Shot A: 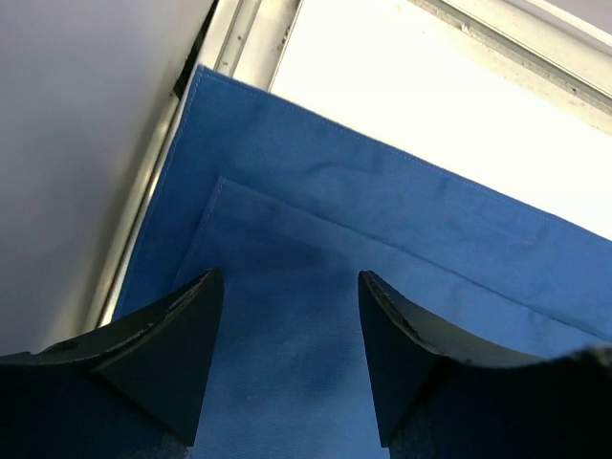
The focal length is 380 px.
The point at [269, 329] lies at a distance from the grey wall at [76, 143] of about 4.2 inches.
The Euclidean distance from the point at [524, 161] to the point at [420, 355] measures 6.0 inches.
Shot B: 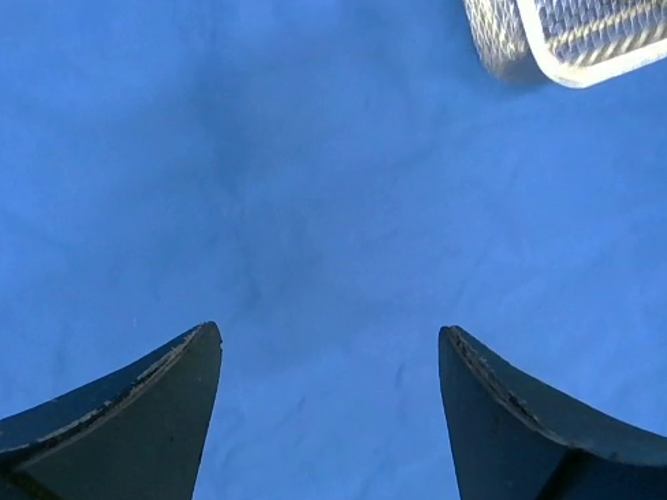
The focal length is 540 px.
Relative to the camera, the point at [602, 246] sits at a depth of 13.3 inches.
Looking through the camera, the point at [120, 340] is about 11.7 inches away.
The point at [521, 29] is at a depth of 9.1 inches.
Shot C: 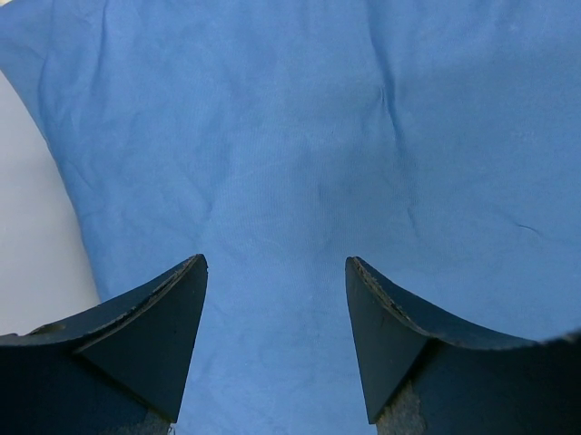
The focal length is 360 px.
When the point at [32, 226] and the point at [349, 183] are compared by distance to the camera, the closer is the point at [349, 183].
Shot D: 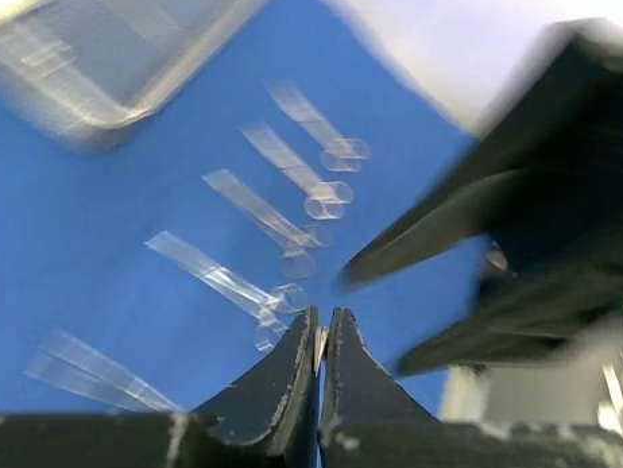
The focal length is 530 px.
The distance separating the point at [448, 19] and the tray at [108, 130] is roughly 19.5 inches.
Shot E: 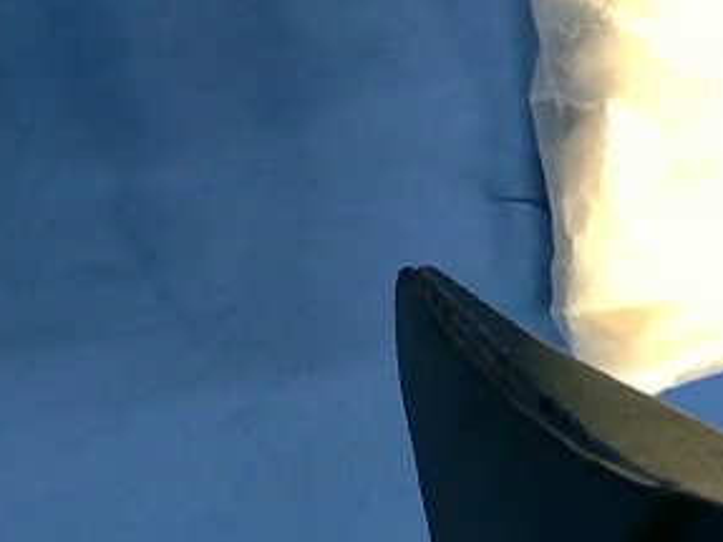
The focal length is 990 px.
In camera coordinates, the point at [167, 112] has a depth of 7.0 inches.
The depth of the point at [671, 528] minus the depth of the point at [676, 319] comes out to -5.4 inches.
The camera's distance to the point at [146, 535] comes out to 8.7 inches.
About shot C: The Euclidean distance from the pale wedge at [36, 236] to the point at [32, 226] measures 0.4 inches.
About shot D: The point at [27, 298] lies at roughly 15.9 inches from the camera.
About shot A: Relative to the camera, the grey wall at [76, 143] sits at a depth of 5.7 inches.
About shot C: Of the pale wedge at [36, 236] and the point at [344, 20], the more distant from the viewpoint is the pale wedge at [36, 236].
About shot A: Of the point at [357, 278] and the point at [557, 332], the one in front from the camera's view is the point at [357, 278].
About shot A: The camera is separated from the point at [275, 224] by 6.3 inches.
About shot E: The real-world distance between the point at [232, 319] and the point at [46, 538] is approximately 2.6 inches.
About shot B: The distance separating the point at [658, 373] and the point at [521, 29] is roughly 10.7 inches.
